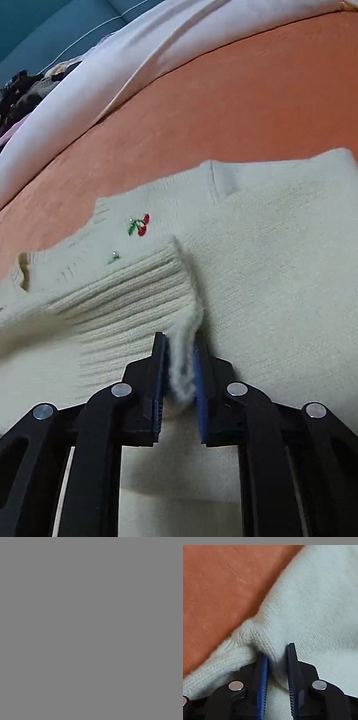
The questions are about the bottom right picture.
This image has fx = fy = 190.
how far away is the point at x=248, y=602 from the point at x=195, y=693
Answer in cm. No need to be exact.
That's roughly 7 cm.
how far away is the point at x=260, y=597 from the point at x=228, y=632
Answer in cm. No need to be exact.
That's roughly 4 cm.
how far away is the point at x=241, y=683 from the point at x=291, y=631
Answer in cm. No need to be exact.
That's roughly 7 cm.
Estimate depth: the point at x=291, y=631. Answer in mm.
Its depth is about 138 mm.
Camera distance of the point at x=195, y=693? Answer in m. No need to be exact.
Approximately 0.09 m.
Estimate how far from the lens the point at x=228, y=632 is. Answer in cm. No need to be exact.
I'd say 12 cm.
